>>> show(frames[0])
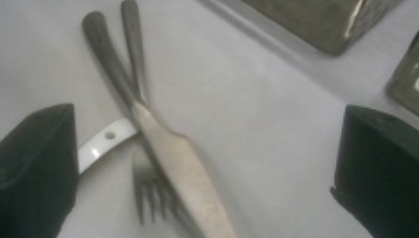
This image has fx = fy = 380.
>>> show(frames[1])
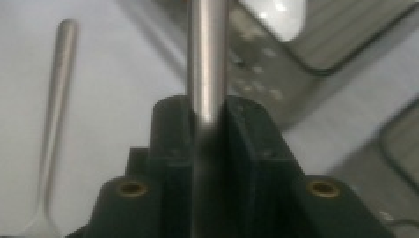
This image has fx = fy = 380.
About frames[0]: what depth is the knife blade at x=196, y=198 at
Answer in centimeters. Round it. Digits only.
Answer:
19
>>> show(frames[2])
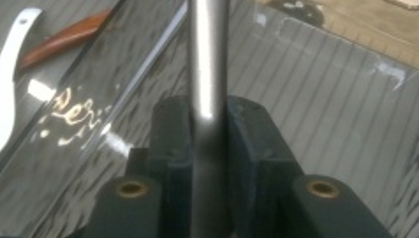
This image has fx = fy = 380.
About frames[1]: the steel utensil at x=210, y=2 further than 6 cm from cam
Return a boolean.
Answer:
True
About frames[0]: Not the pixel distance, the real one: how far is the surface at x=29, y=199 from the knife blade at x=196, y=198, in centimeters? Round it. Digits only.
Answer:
13
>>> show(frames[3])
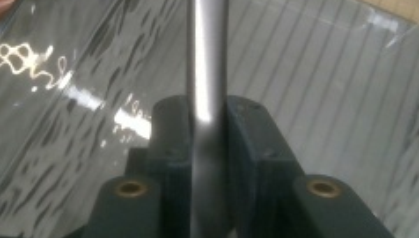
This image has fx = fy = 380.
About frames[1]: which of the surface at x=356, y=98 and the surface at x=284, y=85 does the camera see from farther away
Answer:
surface at x=356, y=98
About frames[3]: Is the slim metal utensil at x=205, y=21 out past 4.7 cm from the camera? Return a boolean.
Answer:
True
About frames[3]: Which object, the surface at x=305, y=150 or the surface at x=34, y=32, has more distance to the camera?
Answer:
surface at x=305, y=150
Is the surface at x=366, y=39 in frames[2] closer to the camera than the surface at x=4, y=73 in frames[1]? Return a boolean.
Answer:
False
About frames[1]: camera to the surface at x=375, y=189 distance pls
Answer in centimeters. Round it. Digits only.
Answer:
23
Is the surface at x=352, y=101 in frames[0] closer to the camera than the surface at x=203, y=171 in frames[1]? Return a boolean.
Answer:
False
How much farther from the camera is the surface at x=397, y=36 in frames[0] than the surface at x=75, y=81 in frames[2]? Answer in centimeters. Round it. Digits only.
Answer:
9
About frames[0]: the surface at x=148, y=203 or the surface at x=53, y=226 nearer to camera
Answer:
surface at x=53, y=226
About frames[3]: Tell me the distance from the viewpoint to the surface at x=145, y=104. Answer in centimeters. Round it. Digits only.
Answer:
21
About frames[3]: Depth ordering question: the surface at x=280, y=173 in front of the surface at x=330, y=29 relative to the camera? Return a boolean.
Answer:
True
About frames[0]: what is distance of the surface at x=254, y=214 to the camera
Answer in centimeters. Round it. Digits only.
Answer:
21
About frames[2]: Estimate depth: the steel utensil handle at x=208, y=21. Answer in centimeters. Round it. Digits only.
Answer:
9
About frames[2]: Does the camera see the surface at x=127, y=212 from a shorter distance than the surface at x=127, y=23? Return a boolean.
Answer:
True
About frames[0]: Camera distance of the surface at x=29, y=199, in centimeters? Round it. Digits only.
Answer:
7
